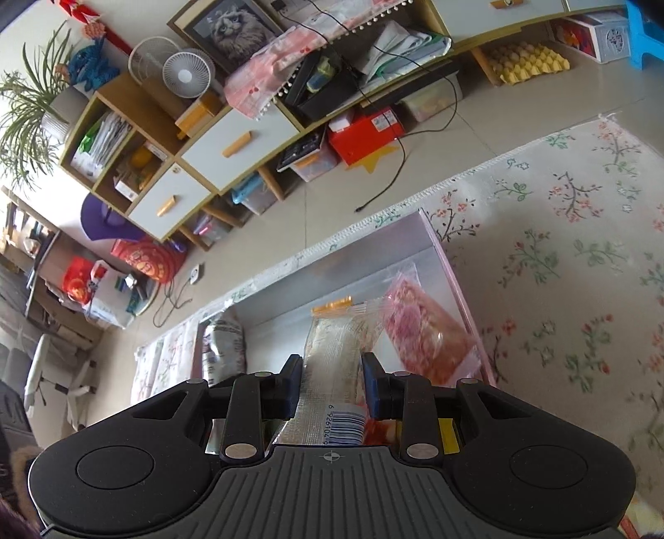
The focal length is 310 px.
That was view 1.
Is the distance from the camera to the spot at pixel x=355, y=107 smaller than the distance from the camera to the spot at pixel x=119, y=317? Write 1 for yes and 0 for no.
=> 1
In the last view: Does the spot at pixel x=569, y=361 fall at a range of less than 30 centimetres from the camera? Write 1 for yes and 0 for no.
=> 1
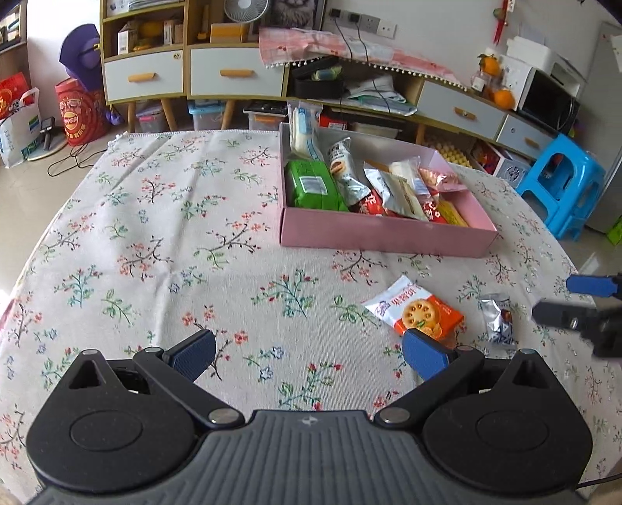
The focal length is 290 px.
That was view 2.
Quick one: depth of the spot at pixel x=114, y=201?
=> The spot at pixel x=114, y=201 sits about 28.0 centimetres away.
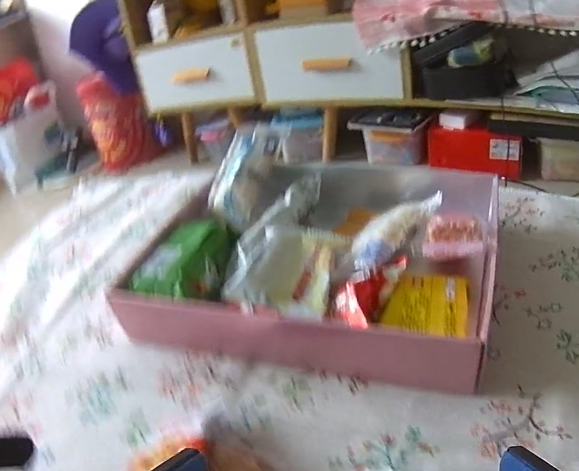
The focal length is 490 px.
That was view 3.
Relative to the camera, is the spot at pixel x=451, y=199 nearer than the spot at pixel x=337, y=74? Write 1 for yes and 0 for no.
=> 1
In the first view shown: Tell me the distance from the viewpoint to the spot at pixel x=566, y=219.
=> Close to 18.4 centimetres.
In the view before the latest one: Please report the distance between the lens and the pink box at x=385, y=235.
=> I'd estimate 27.1 centimetres.
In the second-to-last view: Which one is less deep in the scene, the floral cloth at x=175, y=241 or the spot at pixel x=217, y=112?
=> The floral cloth at x=175, y=241, it seems.
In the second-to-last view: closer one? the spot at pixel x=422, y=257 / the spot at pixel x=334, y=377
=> The spot at pixel x=334, y=377.
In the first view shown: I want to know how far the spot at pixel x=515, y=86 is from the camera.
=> 70.9 centimetres, roughly.
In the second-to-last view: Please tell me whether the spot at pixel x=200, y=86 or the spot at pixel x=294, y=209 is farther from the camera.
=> Probably the spot at pixel x=200, y=86.
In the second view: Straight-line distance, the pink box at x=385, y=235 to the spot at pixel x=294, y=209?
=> It comes to 9.3 centimetres.
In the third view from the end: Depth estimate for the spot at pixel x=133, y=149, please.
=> Maybe 96.3 centimetres.
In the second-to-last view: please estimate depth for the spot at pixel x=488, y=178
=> 48.8 centimetres.
